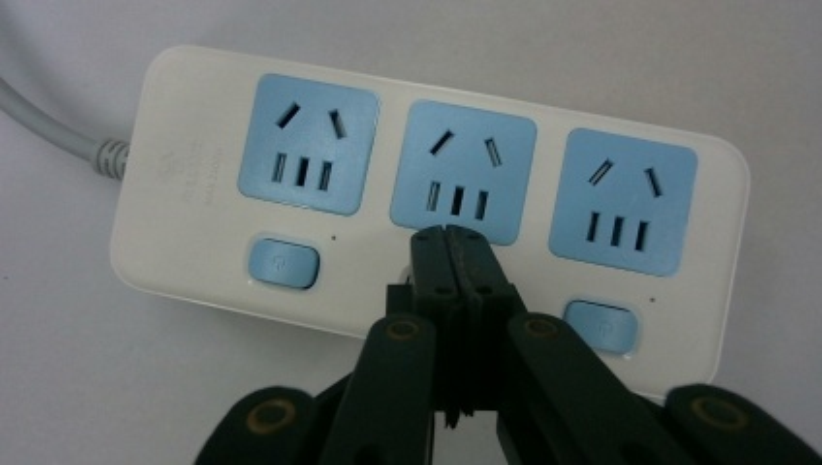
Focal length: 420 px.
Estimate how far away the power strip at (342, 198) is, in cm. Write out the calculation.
Actual size ≈ 16.6 cm
Edge pixels: (130, 156), (731, 276)
Size in pixels = √((731 - 130)² + (276 - 156)²) = 613 px
Depth = focal length · actual size / size in pixels = 420 · 16.6 / 613 = 11.4 cm
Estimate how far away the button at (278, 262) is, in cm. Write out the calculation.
Actual size ≈ 1.8 cm
Edge pixels: (251, 257), (316, 270)
Size in pixels = √((316 - 251)² + (270 - 257)²) = 66 px
Depth = focal length · actual size / size in pixels = 420 · 1.8 / 66 = 11.5 cm
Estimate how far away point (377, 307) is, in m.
0.113
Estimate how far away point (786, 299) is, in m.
0.133
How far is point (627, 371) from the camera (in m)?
0.109
